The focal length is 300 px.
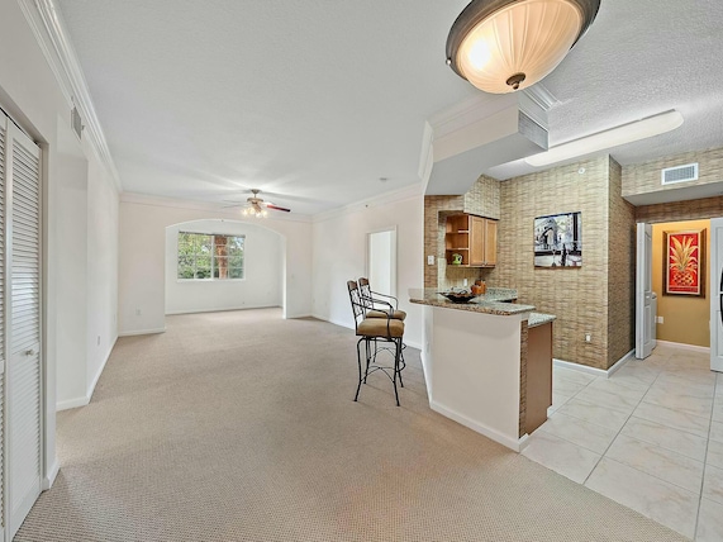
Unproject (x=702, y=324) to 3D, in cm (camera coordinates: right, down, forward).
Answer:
(539, 86, 470)

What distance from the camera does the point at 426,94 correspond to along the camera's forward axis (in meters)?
2.28

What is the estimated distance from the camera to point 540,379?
2444 millimetres

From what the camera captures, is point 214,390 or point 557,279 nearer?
point 214,390

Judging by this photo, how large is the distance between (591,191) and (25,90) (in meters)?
4.92

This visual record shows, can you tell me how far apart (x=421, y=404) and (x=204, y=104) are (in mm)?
3225

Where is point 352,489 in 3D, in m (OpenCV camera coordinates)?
(-0.05, 1.28, 1.77)

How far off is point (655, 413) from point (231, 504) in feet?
11.5

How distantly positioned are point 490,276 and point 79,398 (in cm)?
515

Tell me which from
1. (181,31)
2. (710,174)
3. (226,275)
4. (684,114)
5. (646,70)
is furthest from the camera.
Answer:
(226,275)

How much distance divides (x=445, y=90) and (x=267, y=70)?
1258 mm

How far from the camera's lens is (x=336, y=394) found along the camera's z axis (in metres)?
3.07

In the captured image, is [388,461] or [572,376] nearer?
[388,461]

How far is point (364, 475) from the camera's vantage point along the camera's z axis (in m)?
1.89

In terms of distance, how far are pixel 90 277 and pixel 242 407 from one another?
198 cm

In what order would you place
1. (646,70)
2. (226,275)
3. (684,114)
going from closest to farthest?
(646,70)
(684,114)
(226,275)

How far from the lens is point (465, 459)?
2.06 metres

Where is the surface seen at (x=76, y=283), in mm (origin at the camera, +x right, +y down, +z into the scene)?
(-2577, 111, 2779)

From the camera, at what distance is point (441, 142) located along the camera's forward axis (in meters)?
2.68

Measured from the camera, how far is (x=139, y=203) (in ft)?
18.6

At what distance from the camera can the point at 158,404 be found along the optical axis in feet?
9.38

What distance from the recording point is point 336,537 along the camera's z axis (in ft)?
4.77
